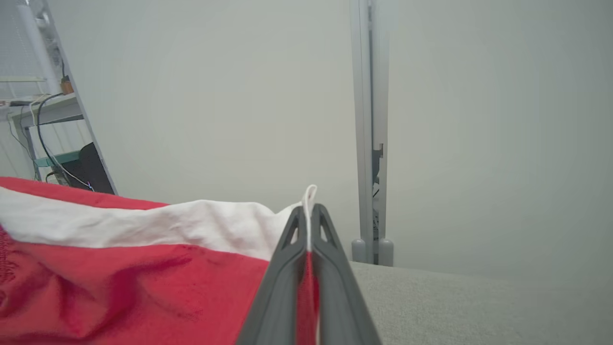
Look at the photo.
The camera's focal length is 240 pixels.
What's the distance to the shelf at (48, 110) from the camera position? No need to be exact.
Close to 100 cm.
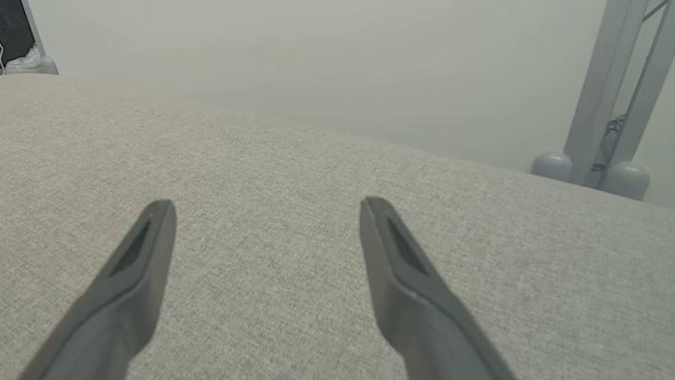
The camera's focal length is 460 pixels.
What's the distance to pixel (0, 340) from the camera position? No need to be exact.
Close to 16 cm.
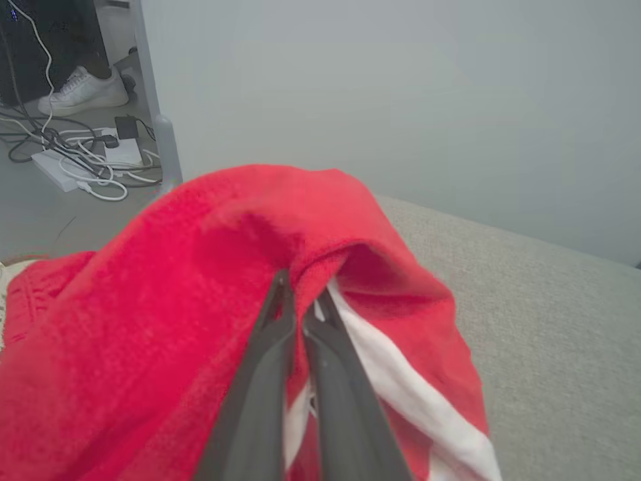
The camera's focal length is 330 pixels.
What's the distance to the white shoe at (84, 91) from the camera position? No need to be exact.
Close to 113 cm.
